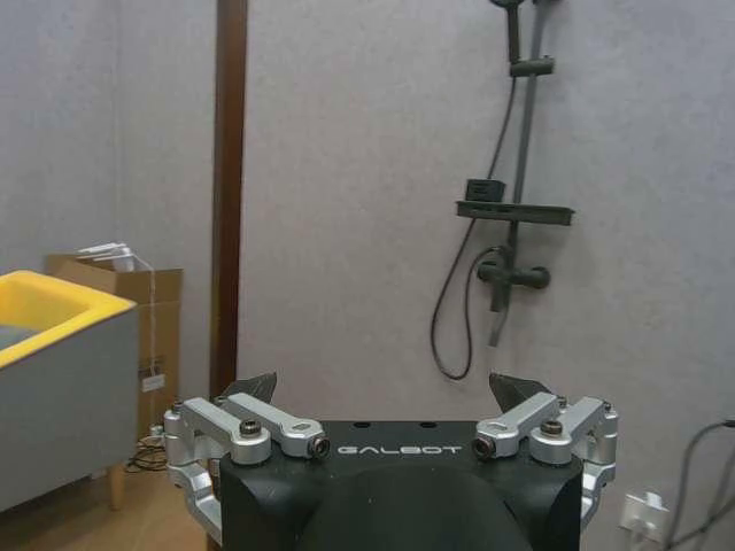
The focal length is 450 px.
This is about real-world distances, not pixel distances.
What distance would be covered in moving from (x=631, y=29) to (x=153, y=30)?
6.145 feet

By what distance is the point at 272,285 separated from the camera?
1676mm

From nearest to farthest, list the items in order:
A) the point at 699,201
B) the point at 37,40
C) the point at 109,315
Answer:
1. the point at 699,201
2. the point at 109,315
3. the point at 37,40

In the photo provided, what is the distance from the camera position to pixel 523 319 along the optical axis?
4.144 ft

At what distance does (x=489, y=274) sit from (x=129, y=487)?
1.57m

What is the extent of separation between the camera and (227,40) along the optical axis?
62.4cm

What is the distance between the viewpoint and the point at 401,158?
4.573ft

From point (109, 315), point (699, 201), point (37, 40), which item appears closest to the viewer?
point (699, 201)

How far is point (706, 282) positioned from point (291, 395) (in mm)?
1323

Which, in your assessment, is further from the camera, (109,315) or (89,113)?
(89,113)

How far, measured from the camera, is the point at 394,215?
1.42 meters

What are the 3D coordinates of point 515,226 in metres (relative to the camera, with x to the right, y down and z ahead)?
(0.402, -0.139, 1.191)

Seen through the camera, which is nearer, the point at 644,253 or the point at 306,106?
the point at 644,253

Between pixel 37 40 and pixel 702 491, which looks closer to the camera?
pixel 702 491

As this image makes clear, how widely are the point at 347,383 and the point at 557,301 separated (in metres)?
0.74

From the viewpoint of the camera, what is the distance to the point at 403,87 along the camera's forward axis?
53.89 inches

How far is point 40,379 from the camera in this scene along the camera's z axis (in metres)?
1.28

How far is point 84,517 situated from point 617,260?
1.89 metres

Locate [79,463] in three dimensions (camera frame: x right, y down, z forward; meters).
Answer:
(-0.912, 0.593, 1.437)

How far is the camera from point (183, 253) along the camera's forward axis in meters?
1.99

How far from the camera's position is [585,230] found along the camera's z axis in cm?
116.6

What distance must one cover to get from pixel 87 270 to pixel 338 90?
1378mm

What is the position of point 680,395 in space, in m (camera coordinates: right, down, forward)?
(0.777, 0.285, 1.096)
